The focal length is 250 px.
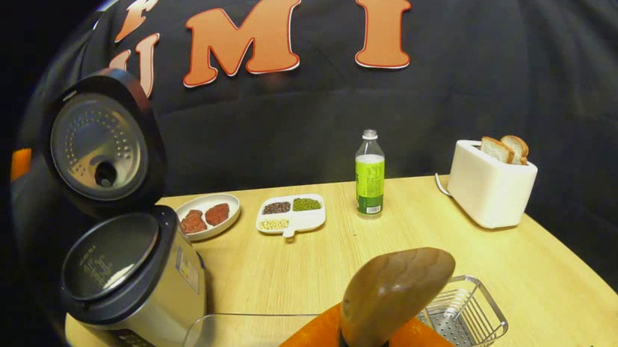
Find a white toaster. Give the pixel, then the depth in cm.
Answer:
(489, 184), 34.5 cm

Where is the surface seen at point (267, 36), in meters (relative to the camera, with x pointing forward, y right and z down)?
(0.554, -0.138, -0.428)

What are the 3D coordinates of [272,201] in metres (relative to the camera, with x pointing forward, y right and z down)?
(0.598, -0.094, 0.079)

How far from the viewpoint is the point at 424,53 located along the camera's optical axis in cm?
54.0

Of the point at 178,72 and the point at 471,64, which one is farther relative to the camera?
the point at 178,72

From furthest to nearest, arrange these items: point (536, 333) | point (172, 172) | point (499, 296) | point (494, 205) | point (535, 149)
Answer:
point (172, 172) > point (535, 149) > point (494, 205) > point (499, 296) > point (536, 333)

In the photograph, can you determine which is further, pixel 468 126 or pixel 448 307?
pixel 468 126

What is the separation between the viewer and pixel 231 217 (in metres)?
0.516

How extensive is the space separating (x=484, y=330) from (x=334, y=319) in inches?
9.29

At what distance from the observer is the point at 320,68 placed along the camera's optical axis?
1.938ft

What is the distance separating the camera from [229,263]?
39.6cm

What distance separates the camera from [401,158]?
0.674 meters

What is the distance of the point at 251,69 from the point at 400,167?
1.804 feet

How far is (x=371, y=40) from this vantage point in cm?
54.3

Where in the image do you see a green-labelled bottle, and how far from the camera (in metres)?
(369,175), 0.448 metres

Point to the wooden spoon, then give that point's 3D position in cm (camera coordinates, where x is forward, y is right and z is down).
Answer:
[394,296], at (6.2, 2.5, 4.4)

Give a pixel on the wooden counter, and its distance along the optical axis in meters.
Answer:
(299, 274), 0.352 meters

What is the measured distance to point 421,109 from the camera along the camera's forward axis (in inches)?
23.97

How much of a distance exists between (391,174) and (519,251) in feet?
1.509

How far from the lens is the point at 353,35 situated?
0.542 metres

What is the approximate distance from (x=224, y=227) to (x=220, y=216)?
0.203 feet

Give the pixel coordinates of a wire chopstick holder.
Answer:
(467, 315)
